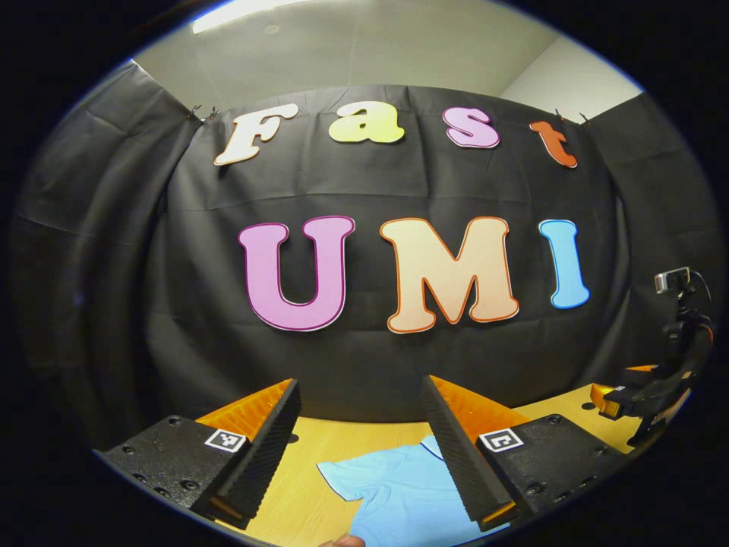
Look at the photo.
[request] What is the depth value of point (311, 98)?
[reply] 736 mm
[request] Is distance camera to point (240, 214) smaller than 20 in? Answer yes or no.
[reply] No
